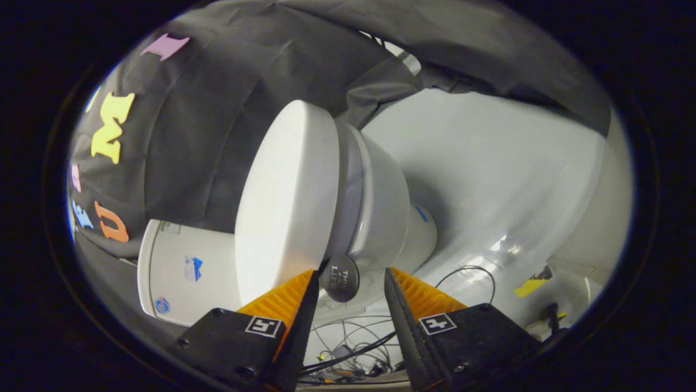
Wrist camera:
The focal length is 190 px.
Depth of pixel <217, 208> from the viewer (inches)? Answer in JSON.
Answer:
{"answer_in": 36.3}
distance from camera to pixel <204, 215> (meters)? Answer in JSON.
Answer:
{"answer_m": 0.890}
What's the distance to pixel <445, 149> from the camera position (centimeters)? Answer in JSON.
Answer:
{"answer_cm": 56.2}
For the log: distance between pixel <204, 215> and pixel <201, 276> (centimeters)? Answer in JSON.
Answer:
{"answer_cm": 72.9}
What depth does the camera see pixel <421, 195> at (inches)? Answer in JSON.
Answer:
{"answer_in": 22.7}
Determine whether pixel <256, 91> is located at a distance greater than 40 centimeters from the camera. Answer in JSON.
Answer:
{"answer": true}
